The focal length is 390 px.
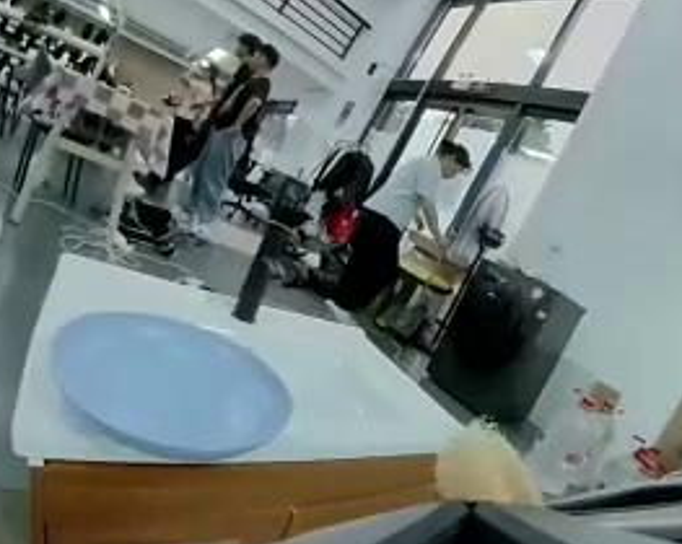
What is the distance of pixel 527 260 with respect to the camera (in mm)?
2749

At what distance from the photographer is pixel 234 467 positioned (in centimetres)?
37.6

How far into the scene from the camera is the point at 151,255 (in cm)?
221.3

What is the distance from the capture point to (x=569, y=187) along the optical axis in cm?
260.5

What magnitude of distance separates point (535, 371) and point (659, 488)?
84.47 inches

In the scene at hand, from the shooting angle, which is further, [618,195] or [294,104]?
[294,104]

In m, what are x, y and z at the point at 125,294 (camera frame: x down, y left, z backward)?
(0.027, 0.326, -0.595)

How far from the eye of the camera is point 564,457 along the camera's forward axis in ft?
4.993

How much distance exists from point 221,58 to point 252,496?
584.8 cm

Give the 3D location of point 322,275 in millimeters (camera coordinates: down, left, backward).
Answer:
(28, 142, -3113)

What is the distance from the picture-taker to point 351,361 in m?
0.728

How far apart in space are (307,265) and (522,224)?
174.1 cm

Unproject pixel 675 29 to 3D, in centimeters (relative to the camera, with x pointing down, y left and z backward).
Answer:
(-204.4, -240.8, -211.1)

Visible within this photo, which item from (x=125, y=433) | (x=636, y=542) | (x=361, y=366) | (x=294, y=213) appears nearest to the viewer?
(x=636, y=542)

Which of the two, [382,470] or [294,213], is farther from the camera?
[294,213]

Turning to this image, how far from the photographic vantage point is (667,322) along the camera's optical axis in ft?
5.927

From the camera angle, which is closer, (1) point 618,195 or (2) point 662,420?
(2) point 662,420

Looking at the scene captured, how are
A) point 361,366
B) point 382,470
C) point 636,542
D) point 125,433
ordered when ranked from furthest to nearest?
1. point 361,366
2. point 382,470
3. point 125,433
4. point 636,542

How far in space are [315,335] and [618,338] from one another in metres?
2.210

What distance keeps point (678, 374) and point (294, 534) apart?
237.5cm

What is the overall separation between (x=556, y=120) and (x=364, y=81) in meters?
3.071

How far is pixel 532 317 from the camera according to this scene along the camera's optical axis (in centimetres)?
187.7

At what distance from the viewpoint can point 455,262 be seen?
3127mm
